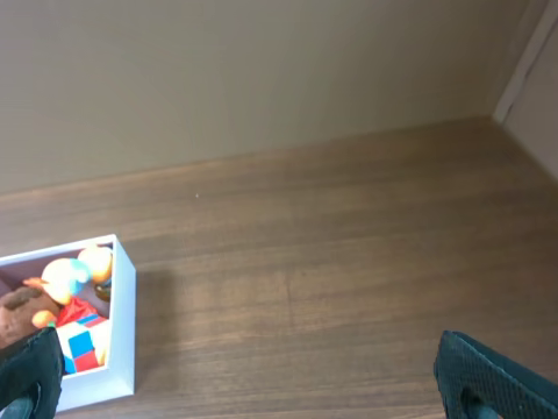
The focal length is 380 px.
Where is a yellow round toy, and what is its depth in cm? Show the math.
Location: (97, 256)
Edges: (95, 246), (95, 283)
Size in pixels = 283 - 246 = 37 px
True size: about 5.0 cm
Distance = focal length * true size / size in pixels = 380 * 5.0 / 37 = 51.4 cm
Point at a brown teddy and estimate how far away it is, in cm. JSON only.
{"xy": [4, 324], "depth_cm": 44.4}
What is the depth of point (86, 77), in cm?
61.3
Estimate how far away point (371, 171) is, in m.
0.697
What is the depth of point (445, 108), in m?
0.755
